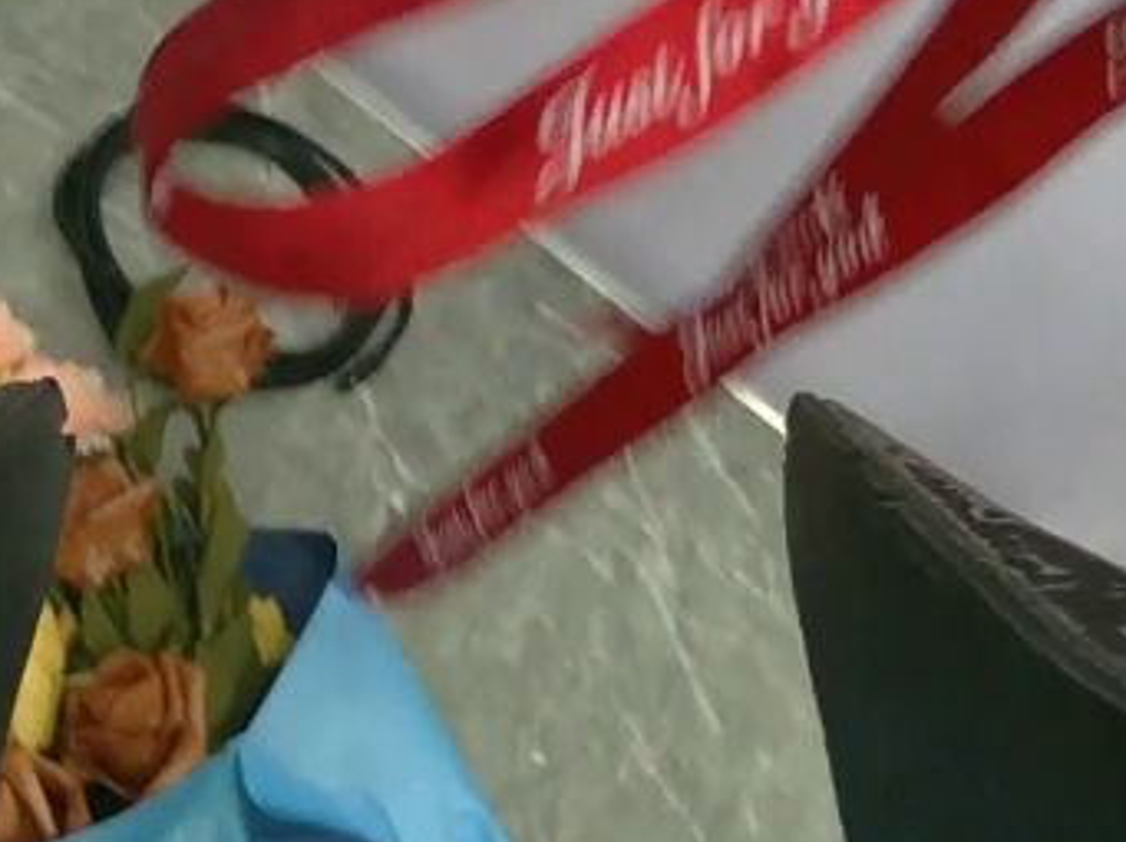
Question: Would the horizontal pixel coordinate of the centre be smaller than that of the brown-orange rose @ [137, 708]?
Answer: No.

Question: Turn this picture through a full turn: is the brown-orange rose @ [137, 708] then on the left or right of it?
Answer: Left.

